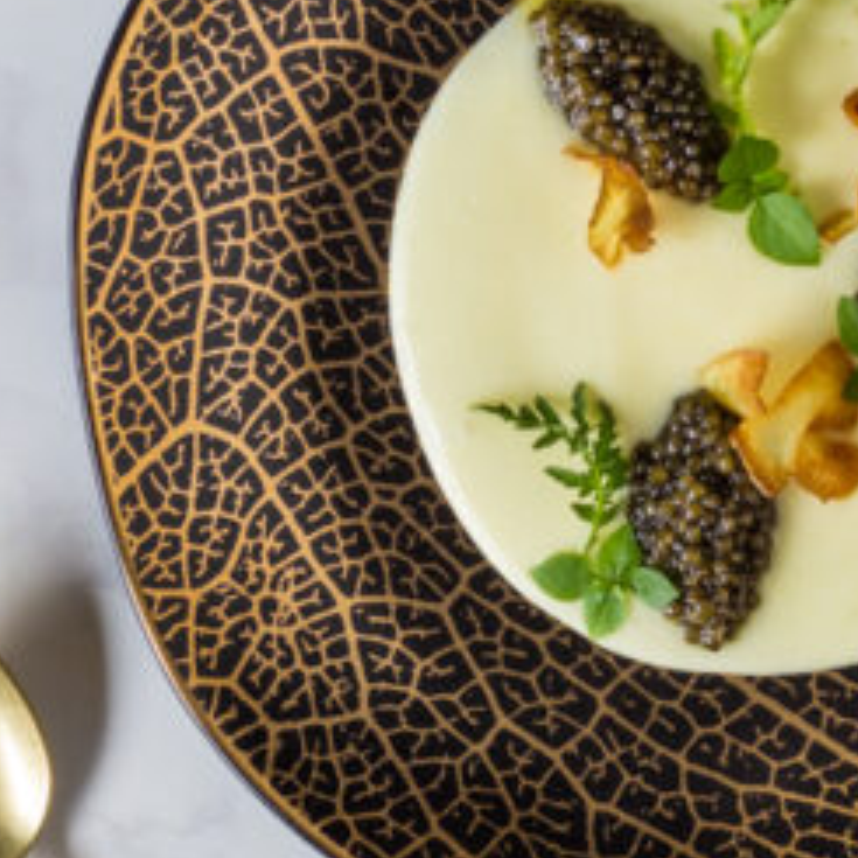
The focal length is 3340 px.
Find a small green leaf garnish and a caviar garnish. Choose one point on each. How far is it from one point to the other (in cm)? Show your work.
Small green leaf garnish: at (751, 148), depth ≈ 57.6 cm
Caviar garnish: at (698, 516), depth ≈ 57.5 cm
Difference across the image ≈ 6.4 cm
Depth difference = 57.6 - 57.5 = 0.1 cm
Total distance = sqrt(difference across the image^2 + depth difference^2) = sqrt(6.4^2 + 0.1^2) = 6.4 cm
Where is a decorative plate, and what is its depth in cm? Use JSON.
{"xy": [334, 457], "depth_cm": 59.9}
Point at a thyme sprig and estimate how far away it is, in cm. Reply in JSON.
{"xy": [597, 509], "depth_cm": 58.0}
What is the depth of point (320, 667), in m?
0.601
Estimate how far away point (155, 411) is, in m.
0.596
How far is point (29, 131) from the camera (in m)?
0.617
